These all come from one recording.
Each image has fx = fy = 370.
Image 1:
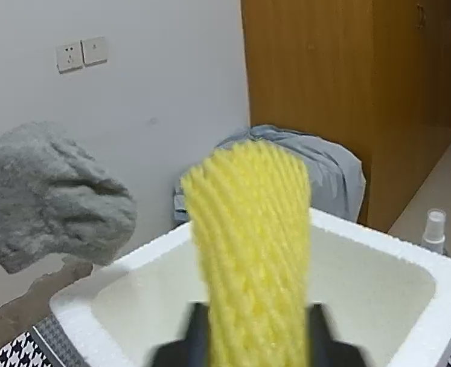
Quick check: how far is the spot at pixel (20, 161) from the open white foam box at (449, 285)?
217 millimeters.

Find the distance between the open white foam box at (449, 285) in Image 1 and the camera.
161 millimeters.

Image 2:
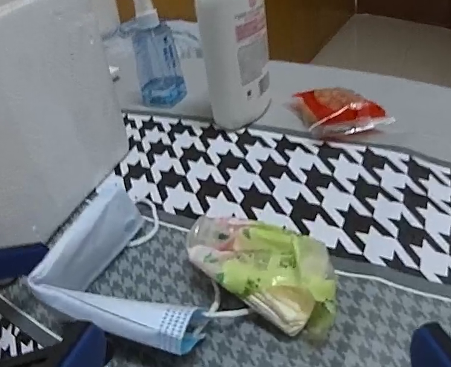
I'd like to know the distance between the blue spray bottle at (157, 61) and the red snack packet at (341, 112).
196 millimeters.

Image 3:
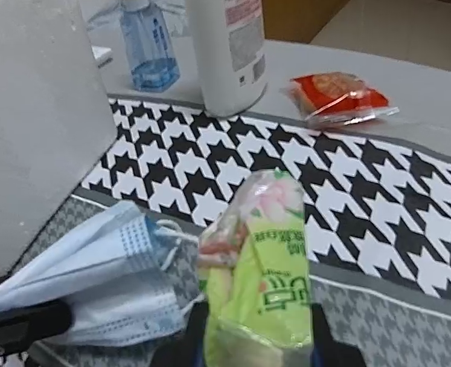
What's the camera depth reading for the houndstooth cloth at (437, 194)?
220 millimeters.

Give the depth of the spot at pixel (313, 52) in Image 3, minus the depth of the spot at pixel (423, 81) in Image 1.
-1418 millimeters.

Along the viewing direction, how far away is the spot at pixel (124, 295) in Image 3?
155 millimeters.

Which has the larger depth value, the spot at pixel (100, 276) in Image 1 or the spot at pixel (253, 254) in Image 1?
The spot at pixel (100, 276) in Image 1.

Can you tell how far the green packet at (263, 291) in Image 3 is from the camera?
91 millimeters.

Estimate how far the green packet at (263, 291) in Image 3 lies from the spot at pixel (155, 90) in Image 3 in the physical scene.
314 millimeters.

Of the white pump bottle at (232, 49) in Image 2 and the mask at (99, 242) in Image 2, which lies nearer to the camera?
The mask.

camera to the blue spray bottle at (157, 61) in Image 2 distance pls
368 millimeters.

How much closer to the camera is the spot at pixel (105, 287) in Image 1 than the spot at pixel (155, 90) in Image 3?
172 millimeters.

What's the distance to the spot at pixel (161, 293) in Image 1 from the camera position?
227 millimeters.

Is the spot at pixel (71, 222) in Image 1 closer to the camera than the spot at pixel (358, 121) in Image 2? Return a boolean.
True

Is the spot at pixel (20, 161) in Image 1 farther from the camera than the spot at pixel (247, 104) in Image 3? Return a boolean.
False

